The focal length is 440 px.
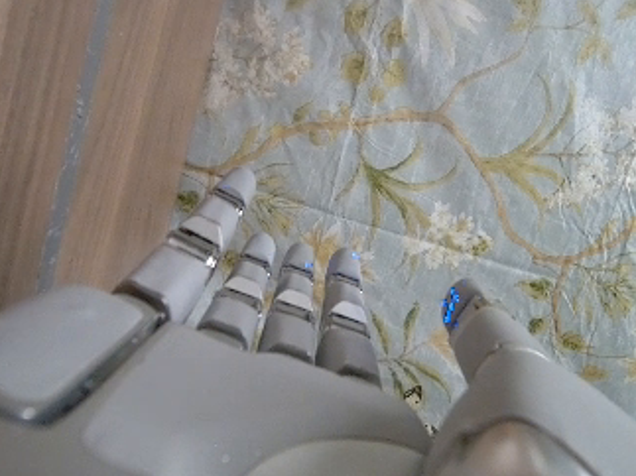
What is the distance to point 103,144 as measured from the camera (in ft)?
0.93

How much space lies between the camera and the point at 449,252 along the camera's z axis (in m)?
0.52

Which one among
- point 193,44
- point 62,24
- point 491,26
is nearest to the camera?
point 62,24

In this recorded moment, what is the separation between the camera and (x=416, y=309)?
535 millimetres

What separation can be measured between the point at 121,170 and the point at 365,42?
298 millimetres

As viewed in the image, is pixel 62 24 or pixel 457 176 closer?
pixel 62 24

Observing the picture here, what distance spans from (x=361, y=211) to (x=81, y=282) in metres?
0.31

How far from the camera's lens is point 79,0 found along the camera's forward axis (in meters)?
0.22

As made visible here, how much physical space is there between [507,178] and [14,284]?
1.559ft

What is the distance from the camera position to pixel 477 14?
0.48 meters

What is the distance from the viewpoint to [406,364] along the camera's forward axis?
21.62 inches

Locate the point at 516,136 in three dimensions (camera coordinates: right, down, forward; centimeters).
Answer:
(22.5, -10.5, 49.7)

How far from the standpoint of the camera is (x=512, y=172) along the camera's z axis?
504 millimetres

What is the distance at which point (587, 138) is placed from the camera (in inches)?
19.62

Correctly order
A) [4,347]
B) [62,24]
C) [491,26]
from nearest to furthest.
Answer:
[4,347] → [62,24] → [491,26]

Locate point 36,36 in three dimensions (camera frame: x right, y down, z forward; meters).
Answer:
(-0.122, -0.081, 0.194)

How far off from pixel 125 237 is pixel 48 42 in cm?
18.4

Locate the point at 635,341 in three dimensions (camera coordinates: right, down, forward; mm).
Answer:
(406, 123, 552)

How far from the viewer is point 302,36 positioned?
490mm

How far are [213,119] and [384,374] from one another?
1.162ft

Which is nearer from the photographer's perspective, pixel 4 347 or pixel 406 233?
pixel 4 347

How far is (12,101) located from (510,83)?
0.47 m

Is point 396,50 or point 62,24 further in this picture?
point 396,50
